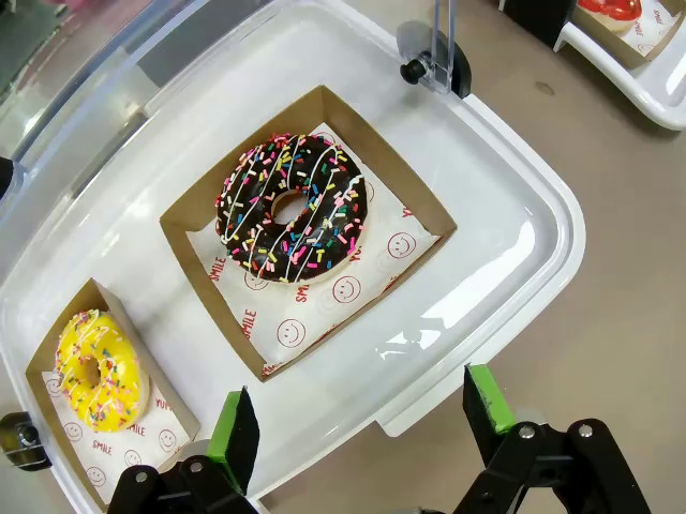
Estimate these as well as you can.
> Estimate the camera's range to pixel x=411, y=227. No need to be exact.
About 10 inches.
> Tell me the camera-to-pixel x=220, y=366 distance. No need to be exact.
About 10 inches.
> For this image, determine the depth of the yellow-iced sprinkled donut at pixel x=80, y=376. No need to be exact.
About 9 inches.
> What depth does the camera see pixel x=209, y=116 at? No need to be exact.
About 11 inches.
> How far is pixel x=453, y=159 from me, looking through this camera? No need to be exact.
About 10 inches.
